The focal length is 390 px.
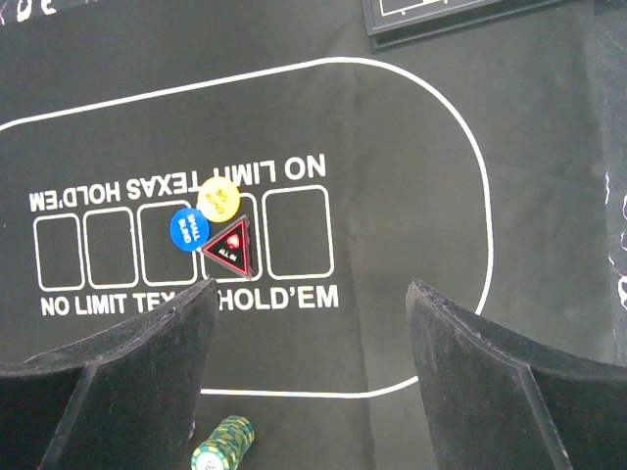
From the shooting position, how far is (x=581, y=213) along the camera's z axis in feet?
1.114

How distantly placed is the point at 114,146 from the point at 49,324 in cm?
24.6

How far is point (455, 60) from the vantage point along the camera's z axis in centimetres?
35.9

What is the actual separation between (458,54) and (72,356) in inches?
15.39

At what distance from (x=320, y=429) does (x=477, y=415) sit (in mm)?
362

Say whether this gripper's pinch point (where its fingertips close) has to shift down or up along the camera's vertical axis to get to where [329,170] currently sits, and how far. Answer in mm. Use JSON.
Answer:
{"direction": "up", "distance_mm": 89}

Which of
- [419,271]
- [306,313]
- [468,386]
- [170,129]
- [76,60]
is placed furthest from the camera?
[76,60]

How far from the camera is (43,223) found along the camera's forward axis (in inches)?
19.10

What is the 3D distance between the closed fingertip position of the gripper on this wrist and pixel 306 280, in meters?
0.255

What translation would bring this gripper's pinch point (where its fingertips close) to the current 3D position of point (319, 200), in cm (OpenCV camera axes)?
(0.7, -5.9, 24.7)

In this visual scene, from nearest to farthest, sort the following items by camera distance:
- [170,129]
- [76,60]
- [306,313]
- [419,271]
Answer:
[419,271], [306,313], [170,129], [76,60]

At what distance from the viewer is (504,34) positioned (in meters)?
0.348

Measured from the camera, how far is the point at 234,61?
41.3 centimetres

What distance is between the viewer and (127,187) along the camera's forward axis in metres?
0.452

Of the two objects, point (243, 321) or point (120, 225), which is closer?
point (243, 321)

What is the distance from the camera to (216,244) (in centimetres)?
42.1

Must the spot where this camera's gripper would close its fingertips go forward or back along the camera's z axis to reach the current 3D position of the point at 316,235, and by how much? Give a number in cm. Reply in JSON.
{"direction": "forward", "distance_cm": 25.0}

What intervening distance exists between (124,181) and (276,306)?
0.772 feet

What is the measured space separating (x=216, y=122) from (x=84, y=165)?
0.183 metres

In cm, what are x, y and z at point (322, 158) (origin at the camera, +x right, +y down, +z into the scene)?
(0.9, -8.3, 39.4)

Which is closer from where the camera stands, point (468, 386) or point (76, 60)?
point (468, 386)

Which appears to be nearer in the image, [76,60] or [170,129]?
[170,129]

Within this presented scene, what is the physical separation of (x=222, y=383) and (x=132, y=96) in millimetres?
348

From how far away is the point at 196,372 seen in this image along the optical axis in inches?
4.87

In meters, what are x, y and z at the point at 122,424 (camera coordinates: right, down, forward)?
(-0.039, 0.037, 0.077)

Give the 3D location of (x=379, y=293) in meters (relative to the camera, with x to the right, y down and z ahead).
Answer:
(0.066, 0.055, 0.386)

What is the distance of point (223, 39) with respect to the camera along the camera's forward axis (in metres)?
0.416
